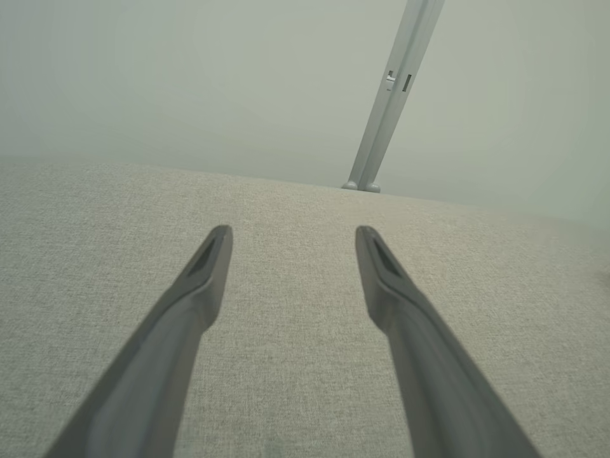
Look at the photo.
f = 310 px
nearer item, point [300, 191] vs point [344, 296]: Point [344, 296].
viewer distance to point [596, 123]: 80.5 cm.
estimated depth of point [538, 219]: 52.8 cm.
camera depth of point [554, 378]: 24.6 cm.
